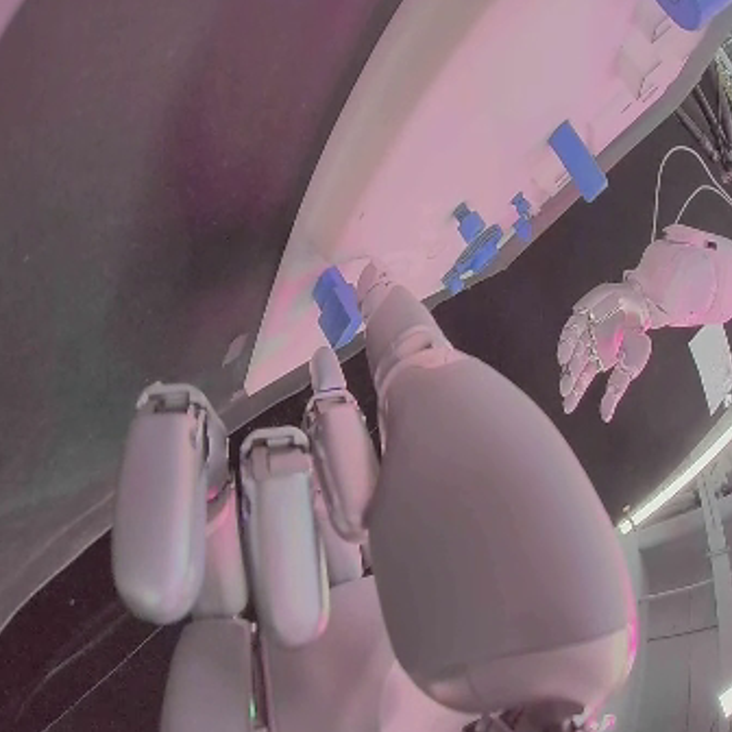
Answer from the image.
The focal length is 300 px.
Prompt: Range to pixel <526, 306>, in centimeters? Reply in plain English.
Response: 91.6 cm, roughly.

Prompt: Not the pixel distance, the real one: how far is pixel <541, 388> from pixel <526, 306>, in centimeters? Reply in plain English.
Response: Best guess: 25.0 cm.

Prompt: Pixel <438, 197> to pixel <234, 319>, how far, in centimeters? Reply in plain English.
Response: roughly 10.1 cm

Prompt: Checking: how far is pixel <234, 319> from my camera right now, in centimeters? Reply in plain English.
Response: Depth: 12.1 cm.

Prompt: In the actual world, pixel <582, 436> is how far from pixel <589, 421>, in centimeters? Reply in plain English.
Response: Around 5.5 cm, point to point.

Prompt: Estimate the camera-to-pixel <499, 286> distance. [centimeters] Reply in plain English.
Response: Roughly 94.7 cm from the viewpoint.

